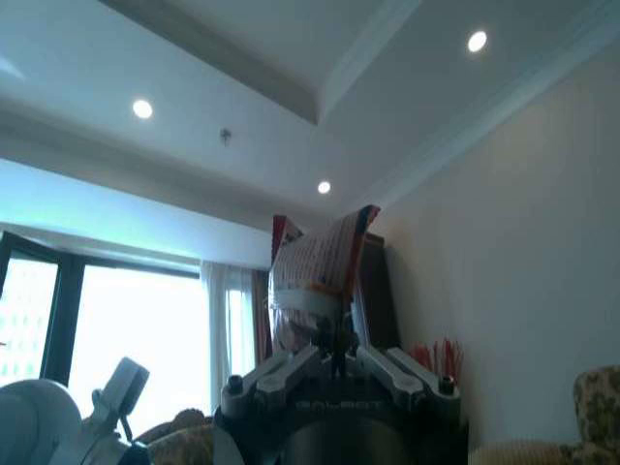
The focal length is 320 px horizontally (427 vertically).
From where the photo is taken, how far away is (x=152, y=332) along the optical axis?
9.862 feet

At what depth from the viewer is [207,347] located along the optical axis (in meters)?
3.137

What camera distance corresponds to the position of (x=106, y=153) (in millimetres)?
2045

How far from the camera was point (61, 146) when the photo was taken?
1920 mm

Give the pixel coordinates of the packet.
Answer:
[315,264]

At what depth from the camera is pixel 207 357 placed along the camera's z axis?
10.264 ft

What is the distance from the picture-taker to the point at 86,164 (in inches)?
78.04
